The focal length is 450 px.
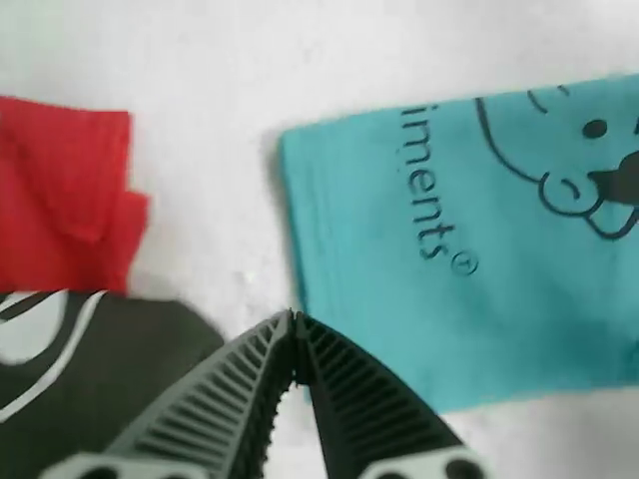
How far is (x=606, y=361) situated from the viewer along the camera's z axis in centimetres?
21.6

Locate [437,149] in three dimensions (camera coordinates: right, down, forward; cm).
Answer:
(5.7, -4.4, 21.8)

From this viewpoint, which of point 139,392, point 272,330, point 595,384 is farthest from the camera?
point 595,384

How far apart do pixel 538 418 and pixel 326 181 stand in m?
0.157

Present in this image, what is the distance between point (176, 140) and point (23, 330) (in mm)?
115

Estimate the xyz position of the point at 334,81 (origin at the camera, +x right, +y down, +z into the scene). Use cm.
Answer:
(0.7, -7.8, 22.2)

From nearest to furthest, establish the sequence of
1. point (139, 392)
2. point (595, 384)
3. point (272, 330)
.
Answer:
point (272, 330), point (139, 392), point (595, 384)

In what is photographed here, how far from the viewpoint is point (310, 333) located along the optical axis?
12.1 centimetres

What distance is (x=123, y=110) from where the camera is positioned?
0.235 metres

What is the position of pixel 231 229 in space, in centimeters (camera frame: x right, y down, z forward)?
(-4.7, -0.6, 23.4)

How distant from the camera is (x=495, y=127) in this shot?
21.4cm

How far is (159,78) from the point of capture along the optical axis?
0.233 m

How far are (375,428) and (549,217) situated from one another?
0.167m

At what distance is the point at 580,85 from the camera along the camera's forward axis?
8.23 inches

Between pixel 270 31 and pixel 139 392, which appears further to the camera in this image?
pixel 270 31

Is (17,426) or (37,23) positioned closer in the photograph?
(17,426)

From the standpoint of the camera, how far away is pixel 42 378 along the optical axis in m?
0.204

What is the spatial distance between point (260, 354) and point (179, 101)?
0.553 feet

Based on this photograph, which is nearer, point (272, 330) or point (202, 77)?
point (272, 330)

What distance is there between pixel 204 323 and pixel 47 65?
163 mm

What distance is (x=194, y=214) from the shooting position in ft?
0.773

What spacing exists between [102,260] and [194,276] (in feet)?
0.146

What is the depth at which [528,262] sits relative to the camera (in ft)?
0.712
